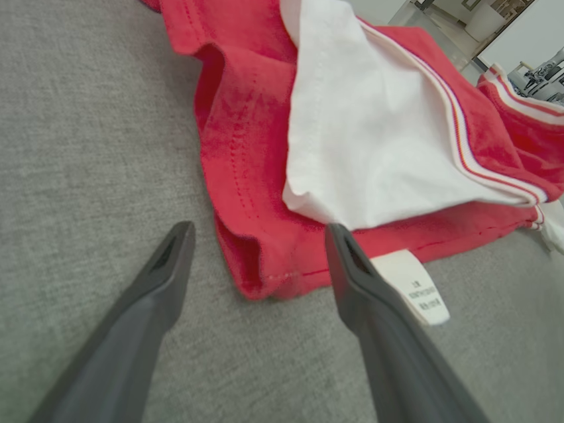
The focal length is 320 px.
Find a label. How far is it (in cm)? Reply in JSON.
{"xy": [411, 286], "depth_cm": 12.0}
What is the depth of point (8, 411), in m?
0.06
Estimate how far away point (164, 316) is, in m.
0.08
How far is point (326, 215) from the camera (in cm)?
11.7
